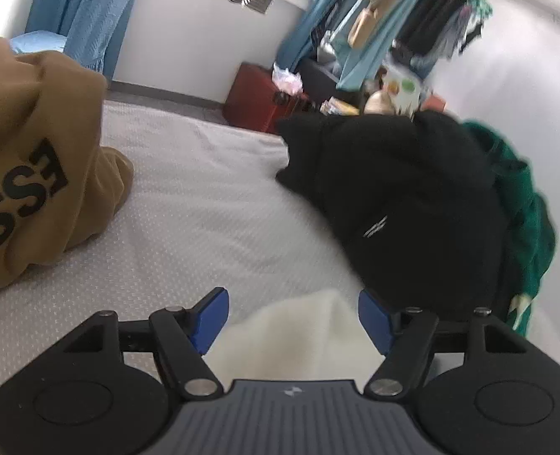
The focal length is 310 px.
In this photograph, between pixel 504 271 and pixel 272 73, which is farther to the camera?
pixel 272 73

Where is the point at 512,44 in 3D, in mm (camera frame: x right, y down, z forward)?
(1452, -1183, 1344)

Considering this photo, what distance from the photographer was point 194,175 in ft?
1.310

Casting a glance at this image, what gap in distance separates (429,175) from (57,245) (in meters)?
0.388

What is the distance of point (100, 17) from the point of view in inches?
37.28

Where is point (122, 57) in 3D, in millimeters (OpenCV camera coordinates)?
(-1005, -1055, 1595)

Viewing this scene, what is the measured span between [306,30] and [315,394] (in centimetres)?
215.6

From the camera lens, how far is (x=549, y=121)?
1.252 meters

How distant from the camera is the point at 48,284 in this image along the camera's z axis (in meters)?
0.209

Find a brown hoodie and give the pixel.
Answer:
(22, 176)

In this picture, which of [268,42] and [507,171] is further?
[268,42]

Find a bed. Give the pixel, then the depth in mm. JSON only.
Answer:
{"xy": [220, 218], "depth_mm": 363}

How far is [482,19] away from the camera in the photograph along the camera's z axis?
1237 mm

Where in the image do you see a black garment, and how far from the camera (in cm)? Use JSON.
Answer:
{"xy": [400, 201], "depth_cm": 35.9}

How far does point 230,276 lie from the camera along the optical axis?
0.309 metres

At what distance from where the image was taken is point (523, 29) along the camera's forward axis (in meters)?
1.247

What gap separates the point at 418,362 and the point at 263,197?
0.374 m

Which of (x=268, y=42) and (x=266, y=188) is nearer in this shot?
(x=266, y=188)

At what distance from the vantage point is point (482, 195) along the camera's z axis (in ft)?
1.135

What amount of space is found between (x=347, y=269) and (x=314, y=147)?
0.173 metres
